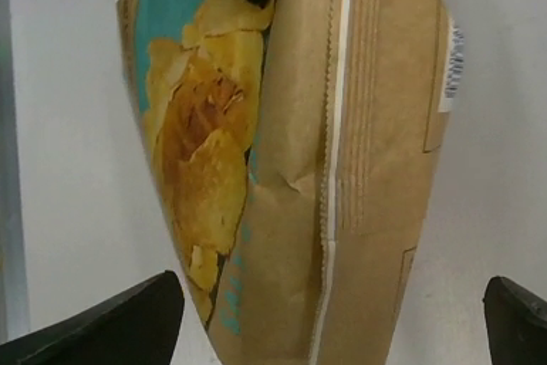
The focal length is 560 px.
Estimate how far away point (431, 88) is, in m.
0.175
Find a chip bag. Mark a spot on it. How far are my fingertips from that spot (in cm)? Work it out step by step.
Where the fingertips would meet: pixel (332, 289), depth ≈ 14.9 cm
Chip bag: pixel (293, 115), depth ≈ 15.5 cm
Ahead = object depth − fingertip depth = 15.5 − 14.9 = 0.6 cm
Right of the fingertips ≈ -1.1 cm
Down from the fingertips ≈ -4.7 cm
Distance = √(ahead² + right² + down²) = √(0.6² + (-1.1)² + (-4.7)²) = 4.9 cm
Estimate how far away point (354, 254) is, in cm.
17.0
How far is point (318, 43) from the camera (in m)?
0.151
